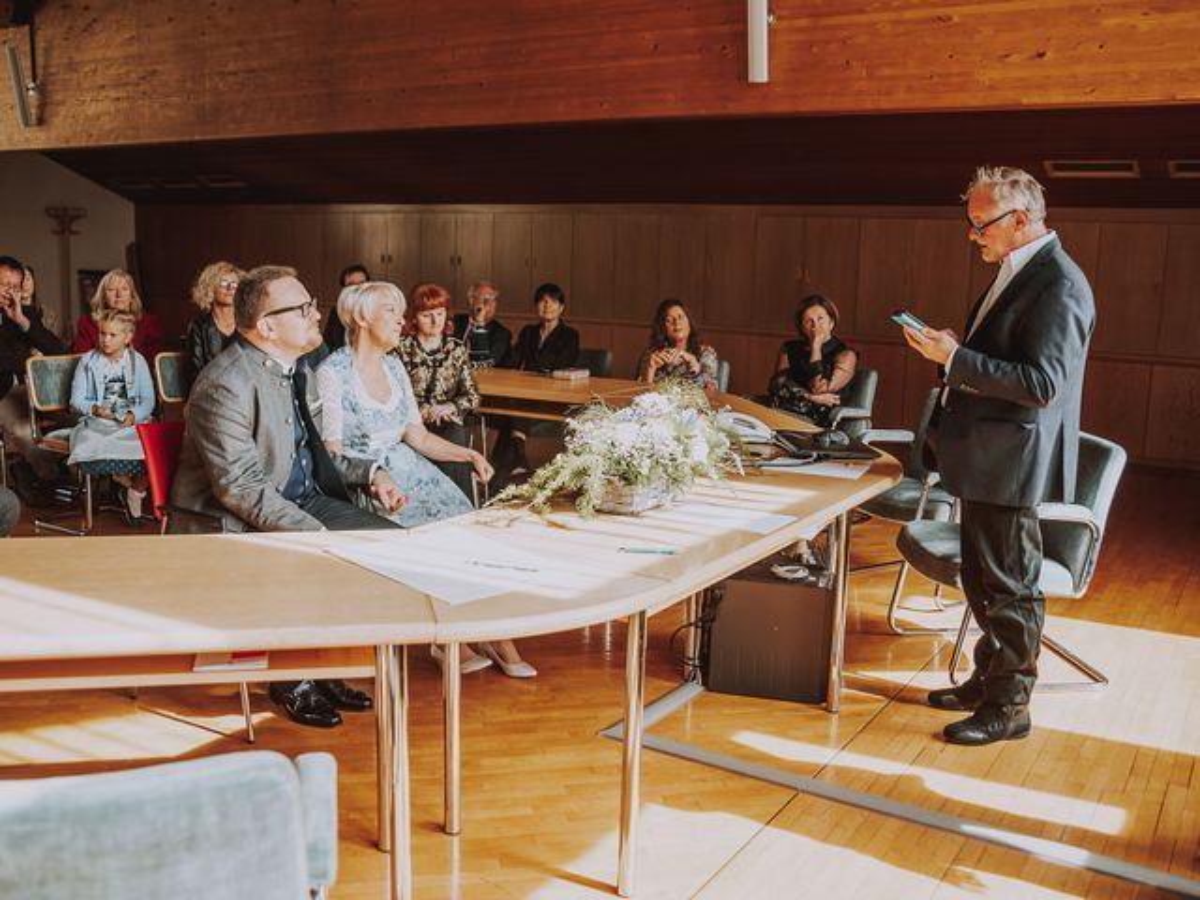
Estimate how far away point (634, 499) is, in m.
3.467
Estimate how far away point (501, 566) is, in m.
2.871
